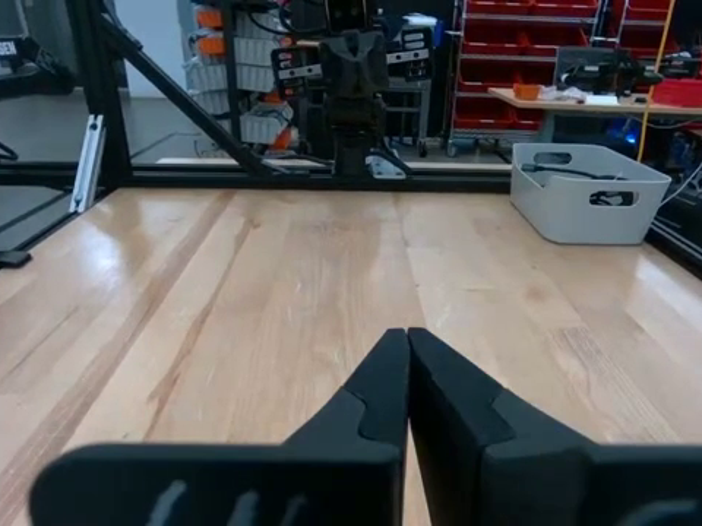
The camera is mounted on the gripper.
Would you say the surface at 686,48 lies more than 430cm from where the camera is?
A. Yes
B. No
B. No
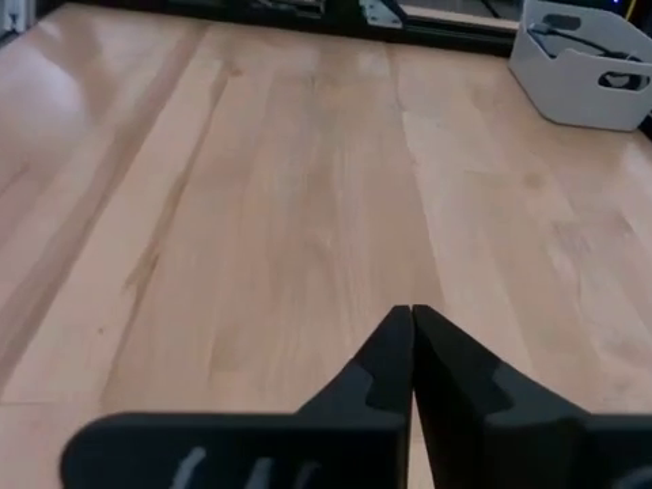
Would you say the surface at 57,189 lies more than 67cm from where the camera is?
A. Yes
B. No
B. No
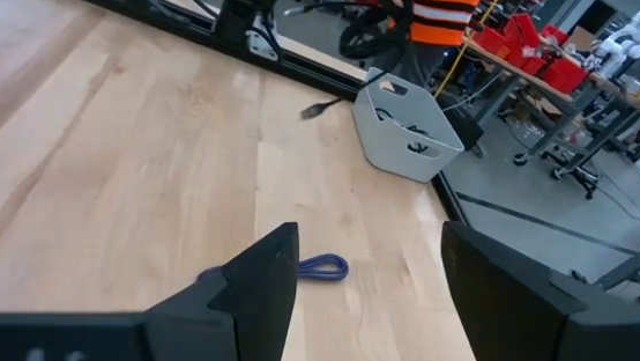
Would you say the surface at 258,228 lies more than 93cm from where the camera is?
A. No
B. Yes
A. No
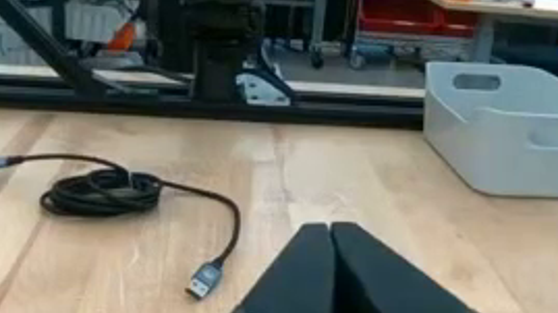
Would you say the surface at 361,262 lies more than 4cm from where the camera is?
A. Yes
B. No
A. Yes
